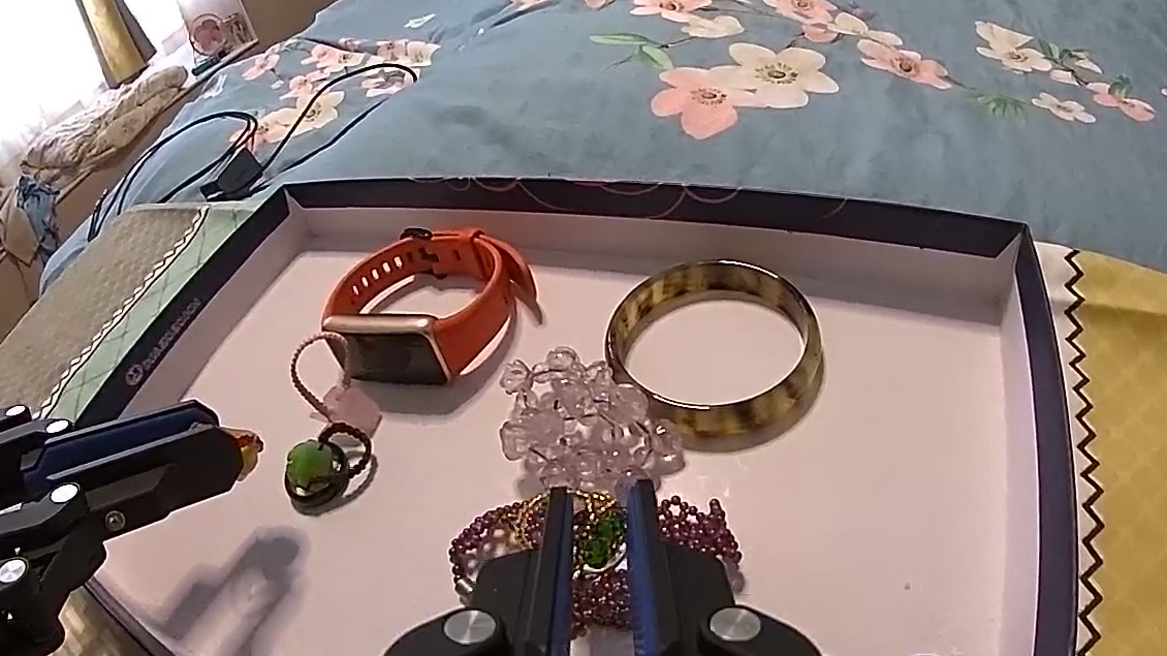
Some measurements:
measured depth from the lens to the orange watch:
18.7 centimeters
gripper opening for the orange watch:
6.8 centimeters
